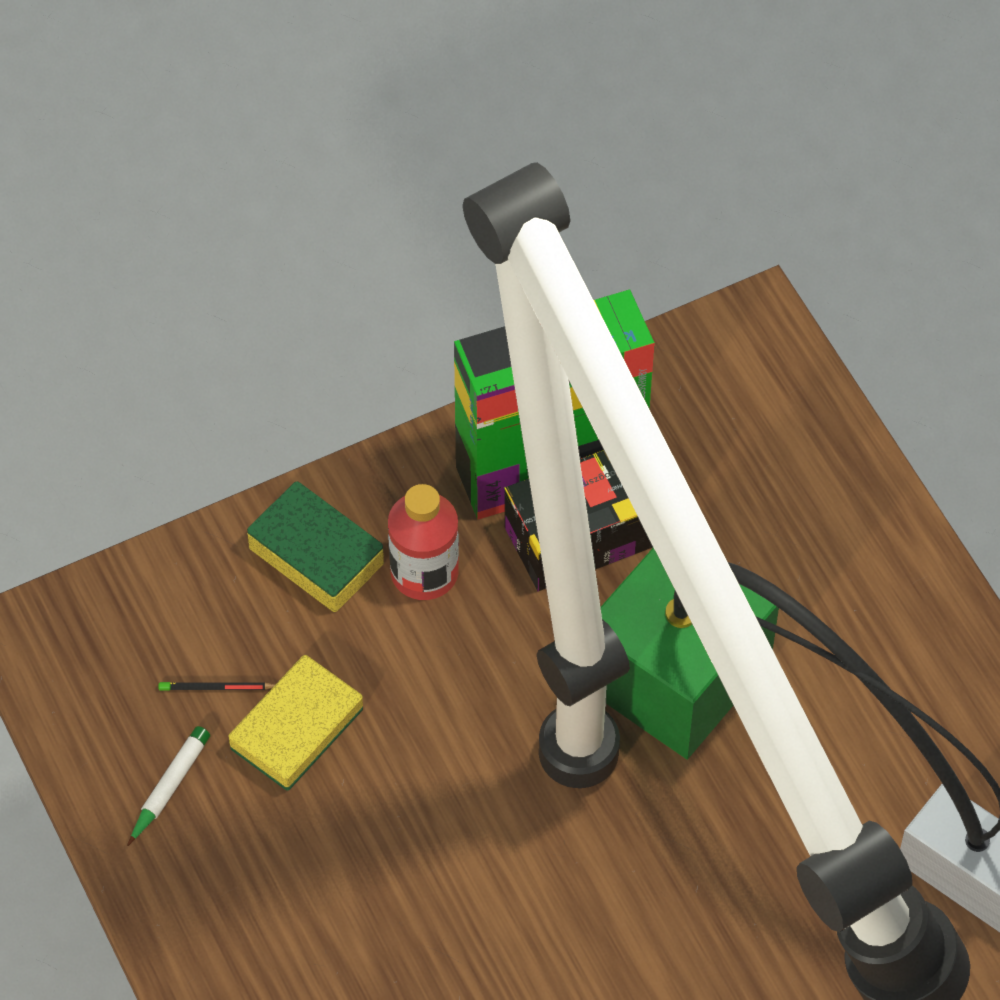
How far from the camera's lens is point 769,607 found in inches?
116.76

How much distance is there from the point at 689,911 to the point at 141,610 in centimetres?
56.0

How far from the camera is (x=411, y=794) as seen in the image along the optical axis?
299.6cm

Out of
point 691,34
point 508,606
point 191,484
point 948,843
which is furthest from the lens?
point 691,34

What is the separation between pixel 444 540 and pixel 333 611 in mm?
134

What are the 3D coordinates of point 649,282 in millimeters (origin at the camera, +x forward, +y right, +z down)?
(4198, 181, -263)

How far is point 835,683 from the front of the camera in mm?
3052

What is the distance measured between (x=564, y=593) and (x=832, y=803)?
0.497 m

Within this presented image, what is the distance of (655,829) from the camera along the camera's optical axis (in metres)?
2.979

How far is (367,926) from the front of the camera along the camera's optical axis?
9.621ft

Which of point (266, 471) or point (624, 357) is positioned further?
point (266, 471)

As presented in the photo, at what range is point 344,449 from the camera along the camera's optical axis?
10.415 ft

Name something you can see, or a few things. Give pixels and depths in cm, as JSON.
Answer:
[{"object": "bottle", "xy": [423, 544], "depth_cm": 301.7}]

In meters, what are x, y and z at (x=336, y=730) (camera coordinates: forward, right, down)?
(3.009, -0.142, 0.200)

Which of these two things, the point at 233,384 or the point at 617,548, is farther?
the point at 233,384

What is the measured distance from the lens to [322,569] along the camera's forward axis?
3070mm

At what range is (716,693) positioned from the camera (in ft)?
9.729

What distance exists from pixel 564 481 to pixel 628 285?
154.9 cm
